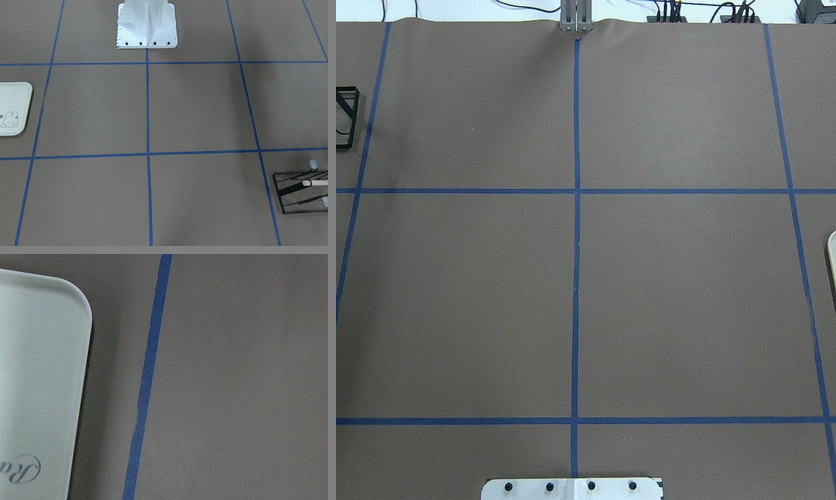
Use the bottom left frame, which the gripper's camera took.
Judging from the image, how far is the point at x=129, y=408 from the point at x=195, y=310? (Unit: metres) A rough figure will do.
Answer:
About 0.11 metres
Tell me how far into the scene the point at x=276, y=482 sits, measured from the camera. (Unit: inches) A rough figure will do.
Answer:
About 14 inches
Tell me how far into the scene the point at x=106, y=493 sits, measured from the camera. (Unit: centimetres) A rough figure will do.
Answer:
About 38 centimetres
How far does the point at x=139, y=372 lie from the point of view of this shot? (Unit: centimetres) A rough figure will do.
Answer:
About 36 centimetres
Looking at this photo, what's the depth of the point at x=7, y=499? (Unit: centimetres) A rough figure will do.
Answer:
About 38 centimetres
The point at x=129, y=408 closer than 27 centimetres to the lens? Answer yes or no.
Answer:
No
